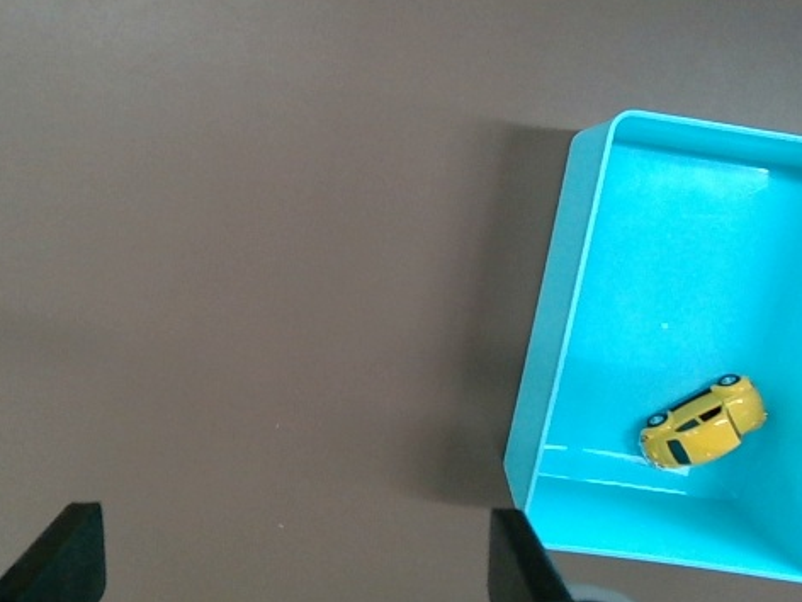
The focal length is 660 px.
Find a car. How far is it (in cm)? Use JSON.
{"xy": [704, 422], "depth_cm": 53.3}
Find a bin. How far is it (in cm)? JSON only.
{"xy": [546, 349], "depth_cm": 49.6}
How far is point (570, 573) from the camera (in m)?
0.602
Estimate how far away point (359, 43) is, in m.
0.515
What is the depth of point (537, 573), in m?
0.118
